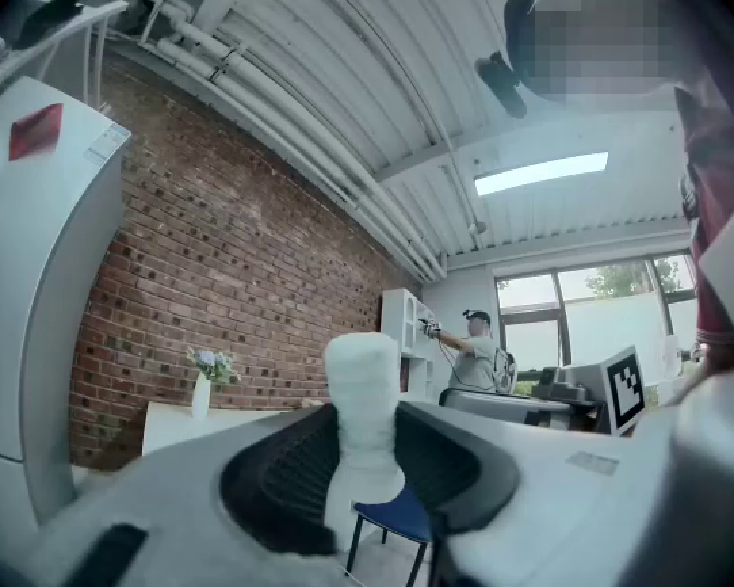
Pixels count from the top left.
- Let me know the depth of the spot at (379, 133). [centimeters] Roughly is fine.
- about 153 centimeters
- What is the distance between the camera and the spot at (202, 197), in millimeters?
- about 906 millimeters
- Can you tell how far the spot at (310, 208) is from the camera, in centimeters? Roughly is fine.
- about 158 centimeters
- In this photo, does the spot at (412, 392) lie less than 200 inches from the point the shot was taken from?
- yes
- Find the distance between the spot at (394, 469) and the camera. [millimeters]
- about 94 millimeters
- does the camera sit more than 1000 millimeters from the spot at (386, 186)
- yes
